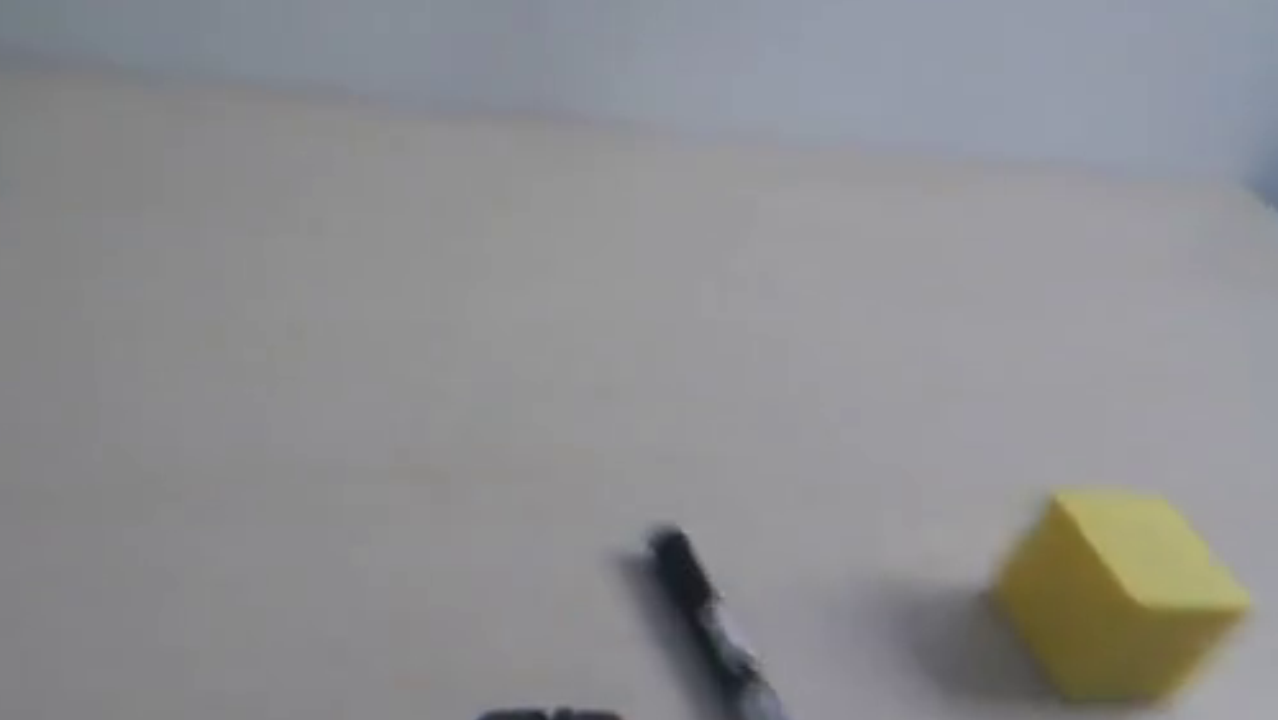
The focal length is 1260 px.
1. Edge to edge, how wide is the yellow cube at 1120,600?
around 8.5cm
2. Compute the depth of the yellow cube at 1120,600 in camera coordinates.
around 48.3cm
